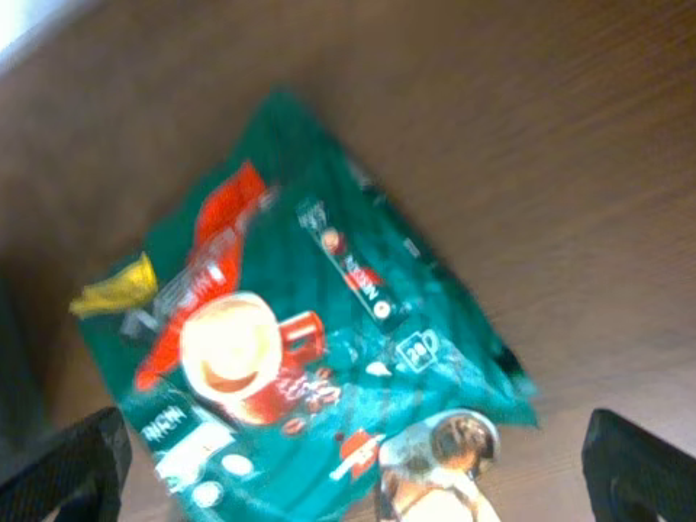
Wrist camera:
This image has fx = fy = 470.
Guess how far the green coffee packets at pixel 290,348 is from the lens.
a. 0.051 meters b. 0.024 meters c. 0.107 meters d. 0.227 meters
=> d. 0.227 meters
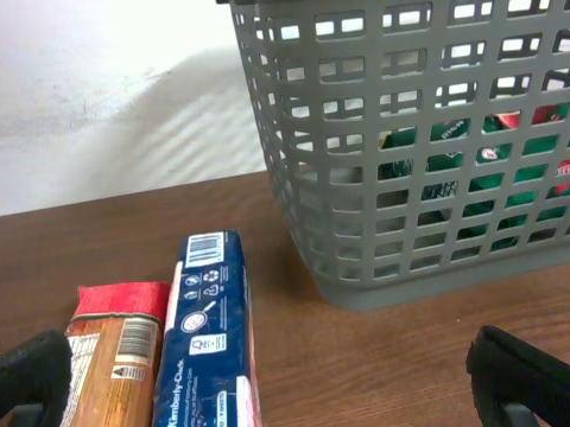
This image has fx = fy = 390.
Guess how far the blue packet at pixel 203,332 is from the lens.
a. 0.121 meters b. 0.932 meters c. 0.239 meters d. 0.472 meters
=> c. 0.239 meters
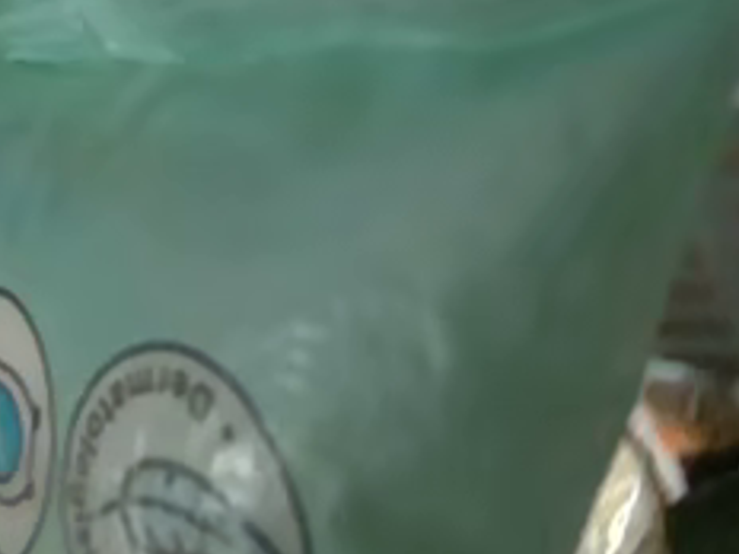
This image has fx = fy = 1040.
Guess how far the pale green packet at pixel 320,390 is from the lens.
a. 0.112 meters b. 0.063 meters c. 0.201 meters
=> b. 0.063 meters
